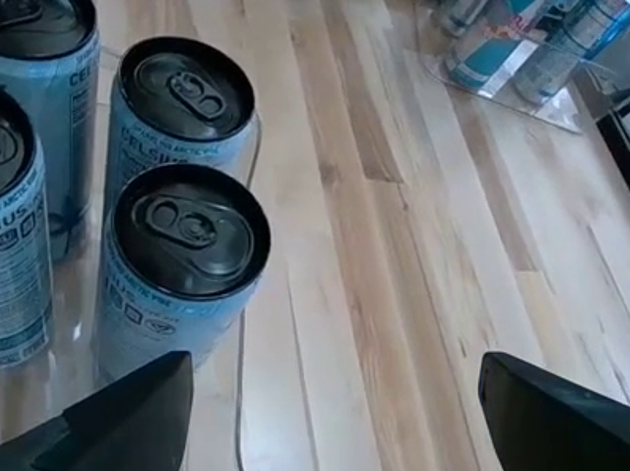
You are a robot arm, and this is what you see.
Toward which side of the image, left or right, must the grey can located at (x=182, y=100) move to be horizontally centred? Right
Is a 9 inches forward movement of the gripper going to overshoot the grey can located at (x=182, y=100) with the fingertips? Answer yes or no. Yes
